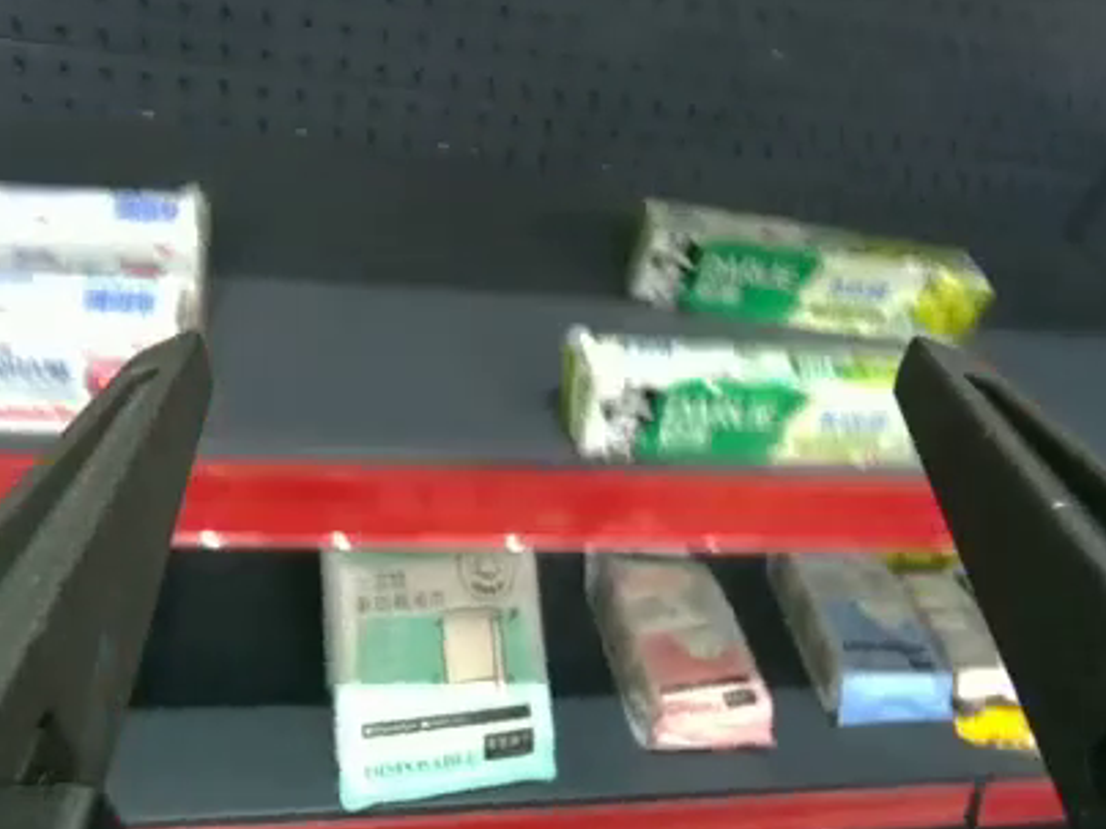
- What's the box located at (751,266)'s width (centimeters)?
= 6.0
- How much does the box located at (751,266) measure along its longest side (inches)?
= 8.8
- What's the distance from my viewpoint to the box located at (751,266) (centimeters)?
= 54.2
